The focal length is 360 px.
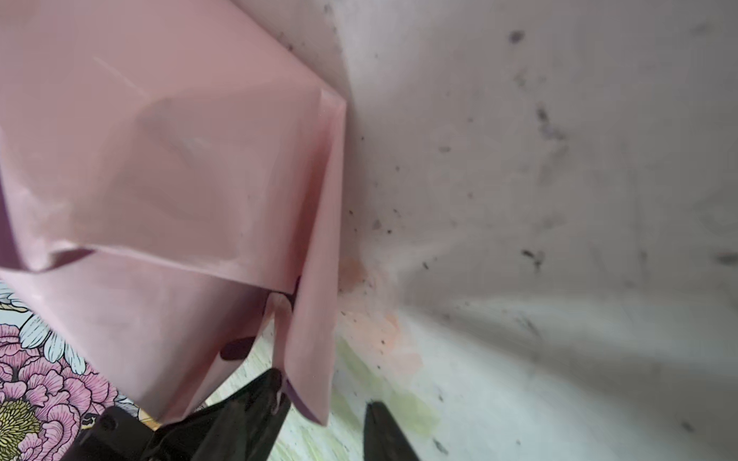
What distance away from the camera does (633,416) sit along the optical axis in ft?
0.269

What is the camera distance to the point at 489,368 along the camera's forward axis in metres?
0.104

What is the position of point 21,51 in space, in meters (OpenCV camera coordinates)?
(-0.071, -0.034, 0.060)

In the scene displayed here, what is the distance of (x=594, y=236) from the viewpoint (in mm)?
72

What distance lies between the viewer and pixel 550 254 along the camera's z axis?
7.9cm

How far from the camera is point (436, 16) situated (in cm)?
7.2

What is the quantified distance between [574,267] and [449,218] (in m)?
0.026

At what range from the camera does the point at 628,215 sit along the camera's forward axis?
0.221 feet

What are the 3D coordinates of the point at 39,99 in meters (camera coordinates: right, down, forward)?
(-0.062, -0.023, 0.057)

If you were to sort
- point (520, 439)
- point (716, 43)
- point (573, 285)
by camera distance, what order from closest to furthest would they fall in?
point (716, 43) → point (573, 285) → point (520, 439)

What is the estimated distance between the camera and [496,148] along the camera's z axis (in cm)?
7.7

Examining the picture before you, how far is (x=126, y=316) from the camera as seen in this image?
0.087 meters

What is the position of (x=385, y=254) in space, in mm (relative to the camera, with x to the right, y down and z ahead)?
(4, 7, 115)

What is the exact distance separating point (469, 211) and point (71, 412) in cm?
82.6

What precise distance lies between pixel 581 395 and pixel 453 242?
39 millimetres

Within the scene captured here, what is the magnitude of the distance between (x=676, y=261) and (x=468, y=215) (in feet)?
0.112

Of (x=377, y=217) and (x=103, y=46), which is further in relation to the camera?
(x=377, y=217)

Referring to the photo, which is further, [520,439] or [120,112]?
[520,439]

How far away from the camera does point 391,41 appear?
0.080 metres

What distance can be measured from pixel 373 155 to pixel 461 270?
0.036 m

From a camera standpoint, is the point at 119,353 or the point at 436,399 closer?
the point at 119,353

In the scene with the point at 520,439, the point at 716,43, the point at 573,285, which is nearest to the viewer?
the point at 716,43
